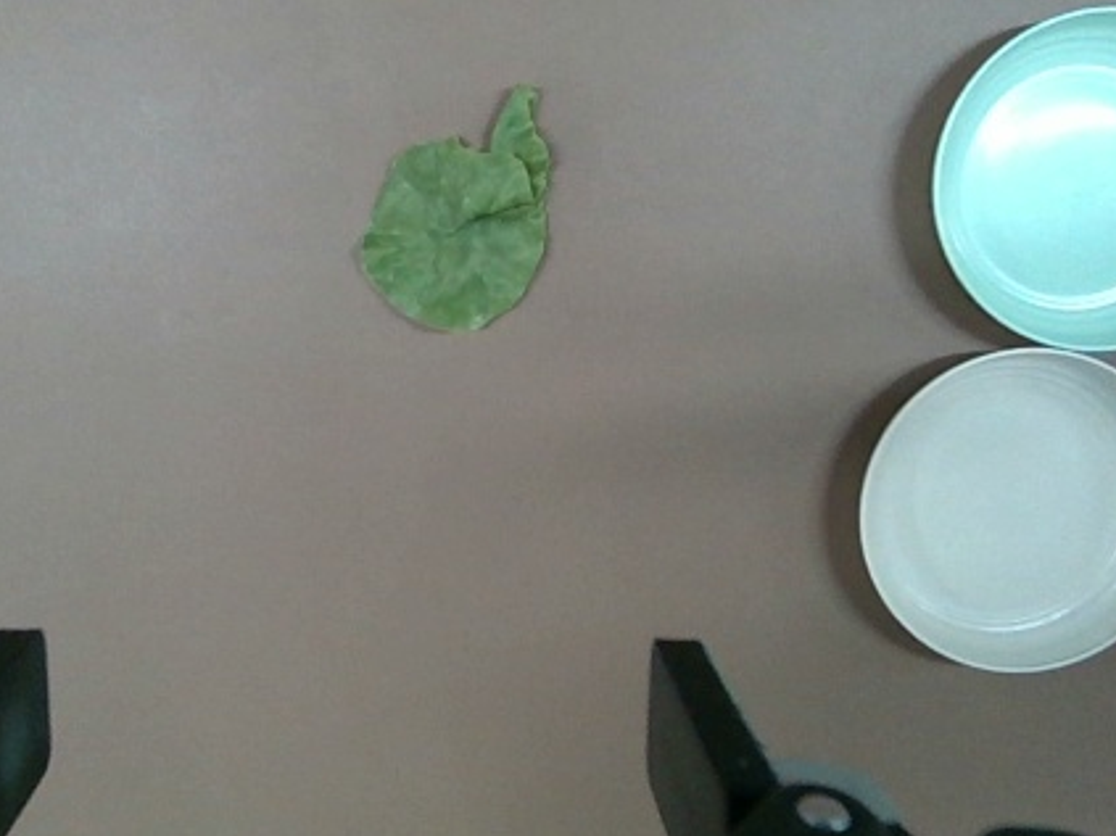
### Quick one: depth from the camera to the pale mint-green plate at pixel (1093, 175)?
It's about 606 mm away.

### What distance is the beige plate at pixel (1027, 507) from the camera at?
It's 620 mm away.

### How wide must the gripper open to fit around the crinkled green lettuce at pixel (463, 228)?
Around 101 mm, I'd say.

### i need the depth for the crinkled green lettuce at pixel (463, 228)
Estimated at 606 mm.

